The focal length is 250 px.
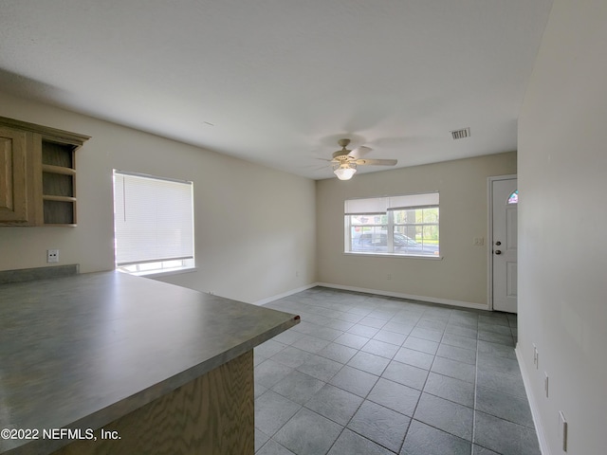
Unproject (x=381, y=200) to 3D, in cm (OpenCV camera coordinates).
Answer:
(160, -55, 515)

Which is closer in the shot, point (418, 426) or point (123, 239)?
point (418, 426)

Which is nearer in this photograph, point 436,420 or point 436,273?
point 436,420

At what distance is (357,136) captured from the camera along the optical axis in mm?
3160

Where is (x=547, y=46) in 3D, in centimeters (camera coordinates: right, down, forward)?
(143, -106, 148)

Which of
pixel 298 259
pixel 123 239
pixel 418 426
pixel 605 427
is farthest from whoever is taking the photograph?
pixel 298 259

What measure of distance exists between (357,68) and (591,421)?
2211 millimetres

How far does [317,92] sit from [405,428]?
105 inches

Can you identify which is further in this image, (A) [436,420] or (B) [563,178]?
(A) [436,420]

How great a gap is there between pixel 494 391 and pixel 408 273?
280cm

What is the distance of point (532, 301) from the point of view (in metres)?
1.93

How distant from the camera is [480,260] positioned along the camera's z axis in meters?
4.17

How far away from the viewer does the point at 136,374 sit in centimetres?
74

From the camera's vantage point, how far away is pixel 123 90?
2111 mm

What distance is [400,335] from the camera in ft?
10.6

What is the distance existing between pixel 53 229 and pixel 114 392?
2.55m

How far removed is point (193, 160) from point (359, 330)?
3266mm

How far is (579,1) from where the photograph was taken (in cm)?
102

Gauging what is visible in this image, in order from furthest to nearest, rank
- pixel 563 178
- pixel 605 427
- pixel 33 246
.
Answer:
1. pixel 33 246
2. pixel 563 178
3. pixel 605 427

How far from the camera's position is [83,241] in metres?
2.54

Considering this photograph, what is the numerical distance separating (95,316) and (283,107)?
7.08 ft

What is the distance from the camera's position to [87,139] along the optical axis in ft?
7.85

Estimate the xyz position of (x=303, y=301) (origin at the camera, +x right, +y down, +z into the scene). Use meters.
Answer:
(-0.01, 1.40, 4.73)
